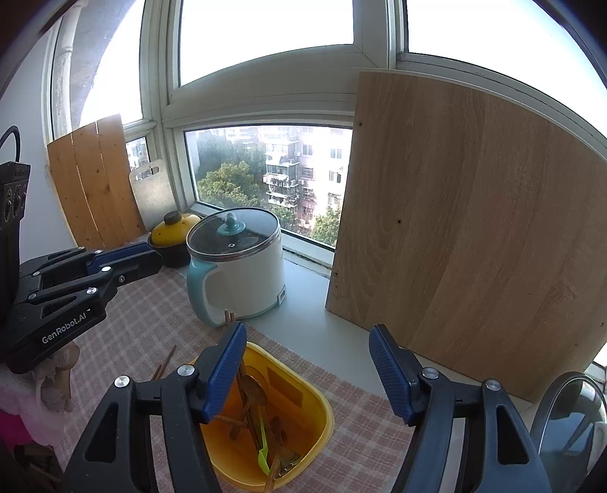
Given the surface at [208, 237] and the surface at [315, 198], return the one closer to the camera.
The nearer one is the surface at [208, 237].
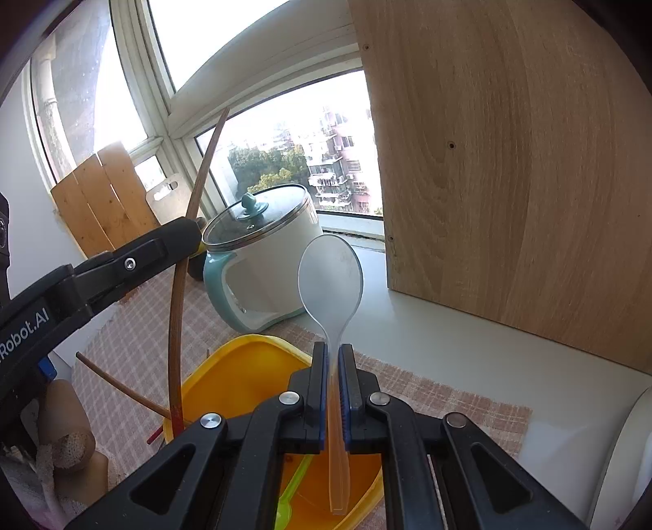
Given the surface at [245, 364] and the surface at [237, 318], return the one closer to the camera.
The nearer one is the surface at [245, 364].
